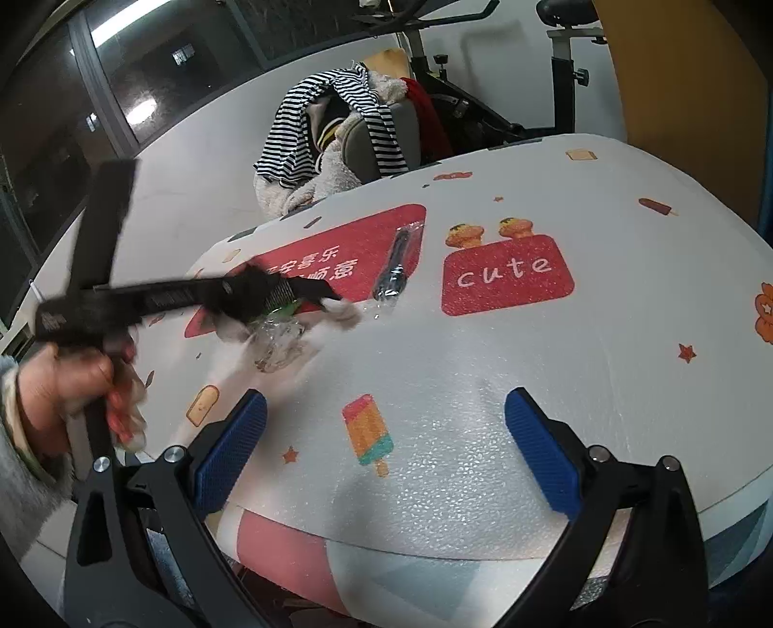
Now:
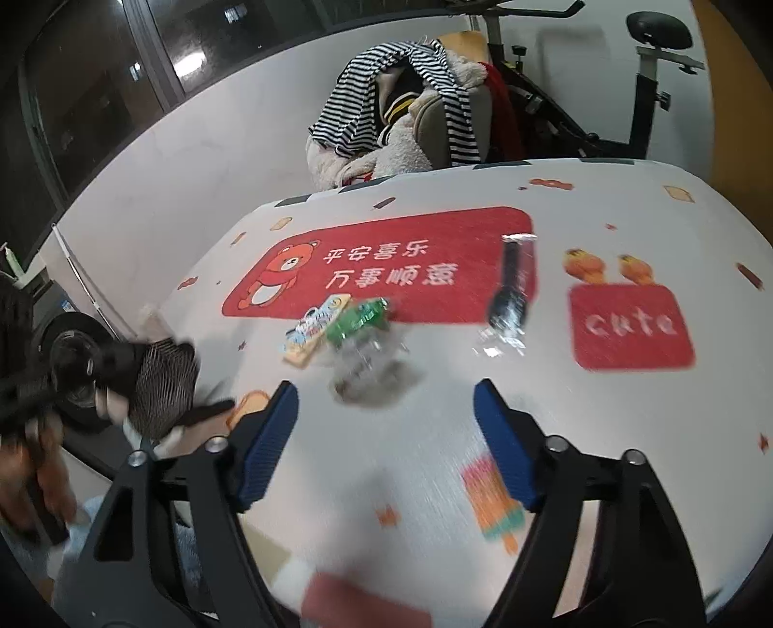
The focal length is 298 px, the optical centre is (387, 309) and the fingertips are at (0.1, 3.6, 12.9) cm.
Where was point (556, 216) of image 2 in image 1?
[450, 202]
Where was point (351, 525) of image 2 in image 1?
[265, 466]
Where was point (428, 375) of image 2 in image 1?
[324, 346]
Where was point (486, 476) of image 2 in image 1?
[363, 412]
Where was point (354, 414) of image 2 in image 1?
[269, 383]
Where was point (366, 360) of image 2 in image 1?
[276, 342]
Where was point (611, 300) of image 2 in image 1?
[486, 257]
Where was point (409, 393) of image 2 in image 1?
[310, 361]
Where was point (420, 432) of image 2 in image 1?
[315, 388]
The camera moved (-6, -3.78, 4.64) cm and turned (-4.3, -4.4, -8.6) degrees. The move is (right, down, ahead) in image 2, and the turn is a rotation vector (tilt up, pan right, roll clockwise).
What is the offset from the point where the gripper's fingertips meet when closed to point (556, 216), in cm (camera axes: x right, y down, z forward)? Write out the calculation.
Same point in image 1: (450, 202)
Lens distortion: too large to triangulate
Depth by eye ≈ 26.2 cm
Right of the camera ≈ 17.6 cm
Down from the camera ≈ -9.7 cm
From the fingertips = (right, down, depth) - fingertips = (17.6, -9.7, 26.2) - (0.1, 3.6, 12.9) = (17.5, -13.3, 13.3) cm
Between the fingers? no
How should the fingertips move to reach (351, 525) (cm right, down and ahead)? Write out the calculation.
Same point in image 1: (265, 466)
Lens distortion: too large to triangulate
Depth by eye ≈ 12.9 cm
Right of the camera ≈ -1.9 cm
Down from the camera ≈ 11.6 cm
From the fingertips = (right, down, depth) - fingertips = (-1.9, 11.6, 12.9) - (0.1, 3.6, 12.9) = (-2.0, 8.0, 0.0) cm
Between the fingers? no
